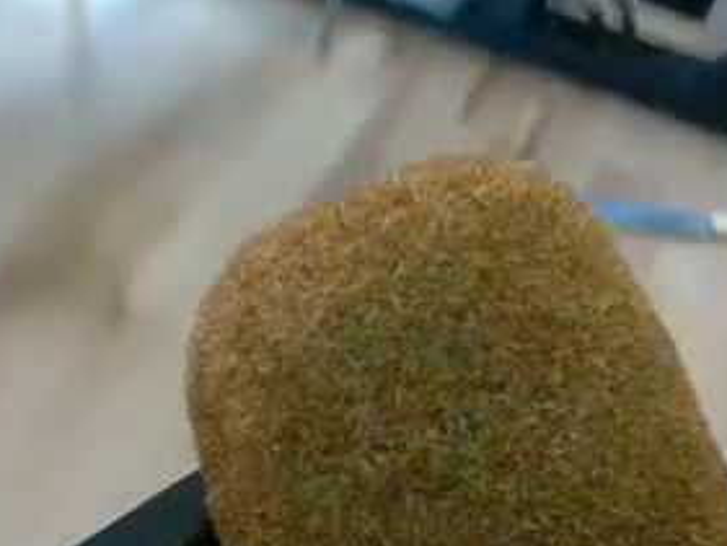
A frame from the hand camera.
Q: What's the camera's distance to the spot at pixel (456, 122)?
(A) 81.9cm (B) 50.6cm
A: (B)
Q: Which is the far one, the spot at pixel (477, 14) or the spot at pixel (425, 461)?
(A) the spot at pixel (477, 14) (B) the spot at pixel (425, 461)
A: (A)
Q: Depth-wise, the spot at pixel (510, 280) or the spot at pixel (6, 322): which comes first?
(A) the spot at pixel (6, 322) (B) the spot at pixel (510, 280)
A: (B)
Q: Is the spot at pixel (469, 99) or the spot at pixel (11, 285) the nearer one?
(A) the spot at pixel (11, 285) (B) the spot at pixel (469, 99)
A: (A)
